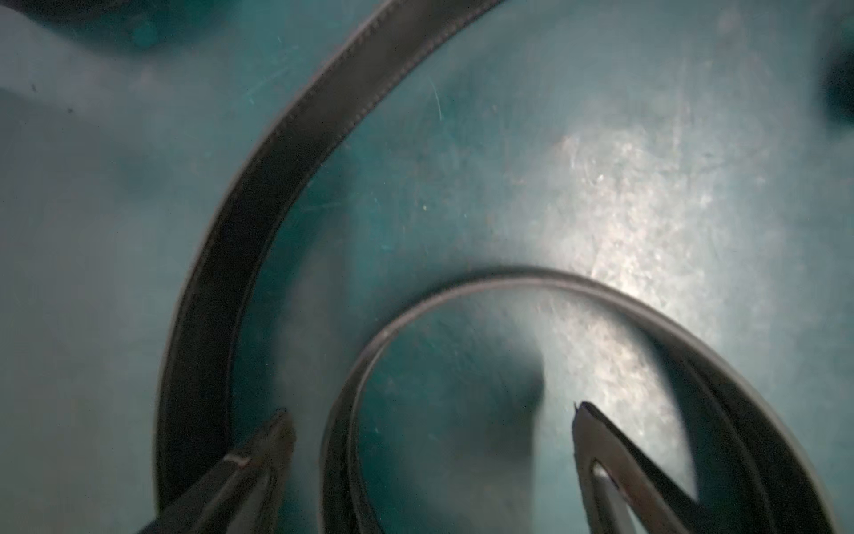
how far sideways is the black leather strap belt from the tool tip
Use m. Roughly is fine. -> Estimate: 0.11 metres right.
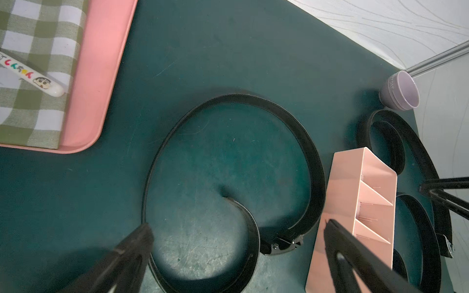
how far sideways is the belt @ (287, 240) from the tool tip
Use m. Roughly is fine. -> Estimate: 0.09 metres right.
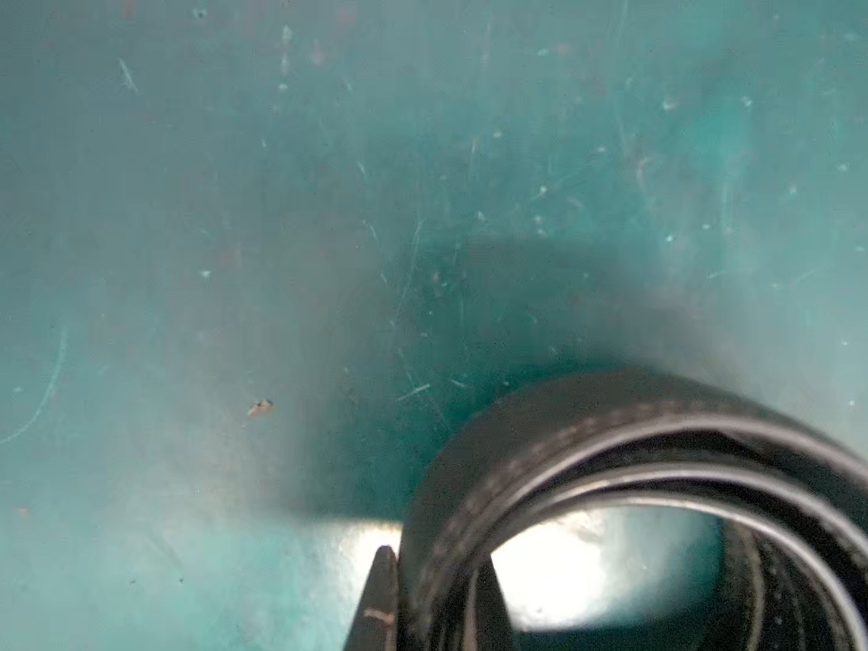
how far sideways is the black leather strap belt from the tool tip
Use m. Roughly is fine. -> Estimate: 0.10 metres right.
